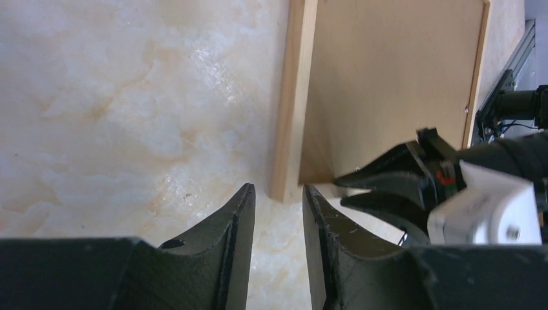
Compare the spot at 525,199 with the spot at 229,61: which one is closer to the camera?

the spot at 525,199

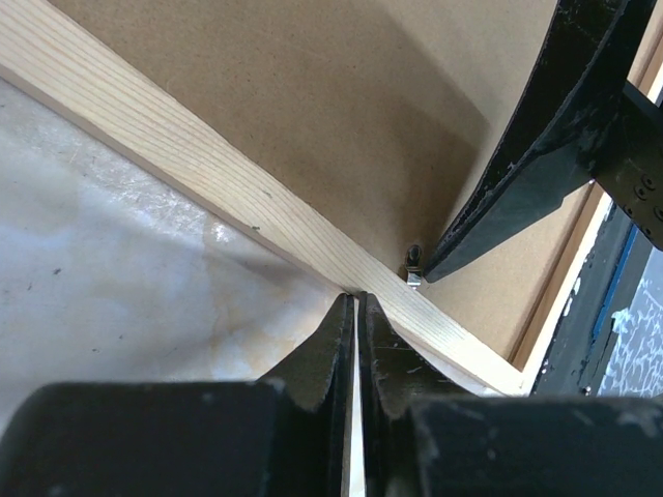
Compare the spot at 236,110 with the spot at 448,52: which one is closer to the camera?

the spot at 236,110

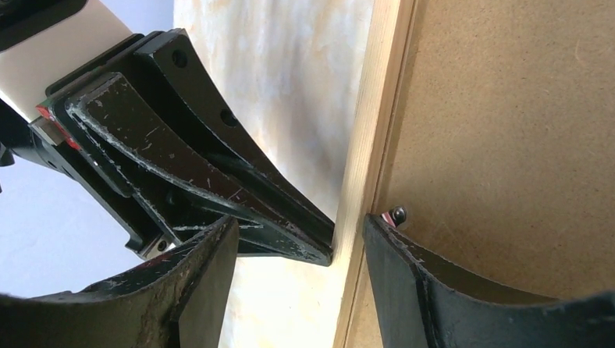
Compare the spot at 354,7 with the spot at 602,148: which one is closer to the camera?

the spot at 602,148

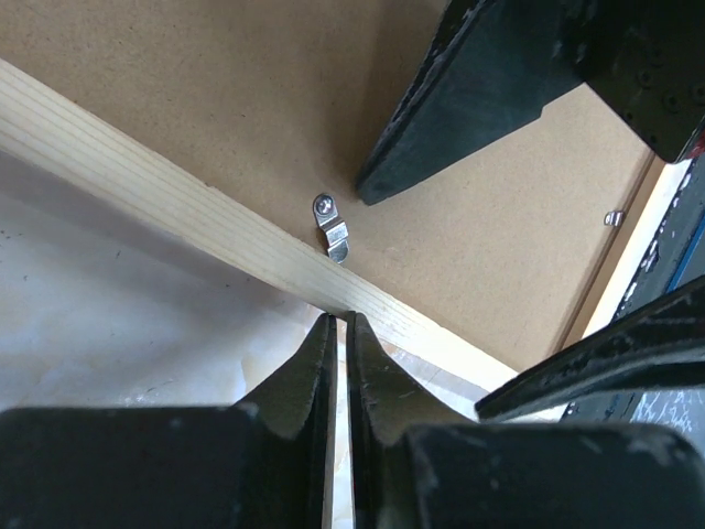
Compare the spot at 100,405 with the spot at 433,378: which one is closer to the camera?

the spot at 100,405

